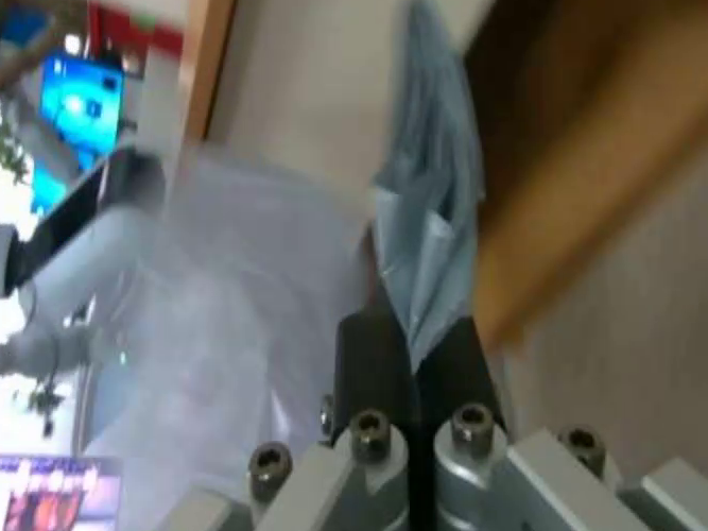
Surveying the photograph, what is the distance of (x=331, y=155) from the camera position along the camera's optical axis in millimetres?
418

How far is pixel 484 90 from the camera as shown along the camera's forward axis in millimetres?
664

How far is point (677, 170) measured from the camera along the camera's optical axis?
0.48 m

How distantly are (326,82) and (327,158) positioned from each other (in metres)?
0.06

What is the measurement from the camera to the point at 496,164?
62.9 cm

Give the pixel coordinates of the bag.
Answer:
[429,212]

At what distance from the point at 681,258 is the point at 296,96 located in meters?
0.37

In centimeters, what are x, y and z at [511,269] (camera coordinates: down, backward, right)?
(0.3, -58.6, 17.9)

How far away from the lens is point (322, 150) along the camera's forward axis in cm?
41.2

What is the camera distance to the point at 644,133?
46.0 centimetres

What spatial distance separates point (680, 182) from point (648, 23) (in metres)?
0.12

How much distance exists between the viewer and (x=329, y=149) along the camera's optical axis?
0.41 meters

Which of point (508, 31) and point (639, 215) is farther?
point (508, 31)

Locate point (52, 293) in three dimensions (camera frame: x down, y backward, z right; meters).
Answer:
(0.056, -1.376, -0.806)

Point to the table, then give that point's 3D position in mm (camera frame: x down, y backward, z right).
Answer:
[593, 129], at (-101, -497, 235)

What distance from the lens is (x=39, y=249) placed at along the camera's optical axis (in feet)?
4.53

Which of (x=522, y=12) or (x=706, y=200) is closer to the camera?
(x=706, y=200)

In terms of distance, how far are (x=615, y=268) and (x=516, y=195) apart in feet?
0.39

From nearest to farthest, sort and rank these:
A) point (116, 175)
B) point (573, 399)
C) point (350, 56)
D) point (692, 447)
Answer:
point (350, 56), point (692, 447), point (573, 399), point (116, 175)
